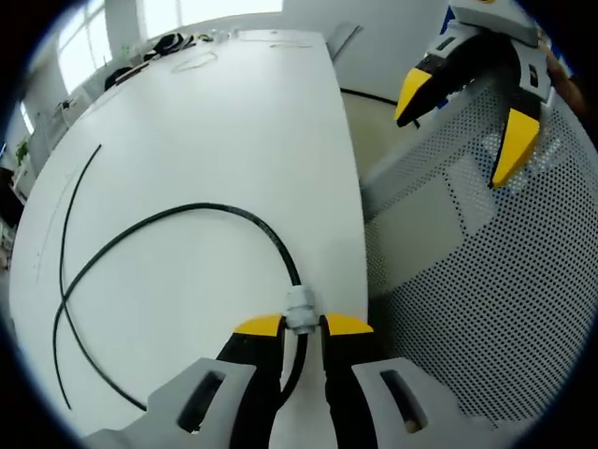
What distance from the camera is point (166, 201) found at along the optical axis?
7.05 inches

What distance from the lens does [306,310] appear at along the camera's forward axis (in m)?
0.113

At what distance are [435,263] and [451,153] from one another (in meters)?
0.093

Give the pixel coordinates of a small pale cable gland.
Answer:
[299,309]

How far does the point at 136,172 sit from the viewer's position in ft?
0.638

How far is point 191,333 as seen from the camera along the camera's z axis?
5.00 inches

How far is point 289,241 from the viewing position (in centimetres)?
17.4

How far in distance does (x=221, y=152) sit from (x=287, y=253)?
0.154 m

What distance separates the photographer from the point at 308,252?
171 mm

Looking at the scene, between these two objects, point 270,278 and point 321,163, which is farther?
point 321,163

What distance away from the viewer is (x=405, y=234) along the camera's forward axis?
165 mm

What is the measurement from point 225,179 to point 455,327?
0.842 feet

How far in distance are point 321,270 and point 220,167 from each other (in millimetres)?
158

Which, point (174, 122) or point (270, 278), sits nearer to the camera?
point (270, 278)

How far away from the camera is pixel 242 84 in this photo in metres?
0.318

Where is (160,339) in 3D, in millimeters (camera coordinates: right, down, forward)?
(-124, 98, 118)

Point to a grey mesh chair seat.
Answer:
(467, 281)

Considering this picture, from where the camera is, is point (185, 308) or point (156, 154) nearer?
point (185, 308)

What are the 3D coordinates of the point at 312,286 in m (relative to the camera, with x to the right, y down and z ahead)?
(0.008, 0.049, 0.158)
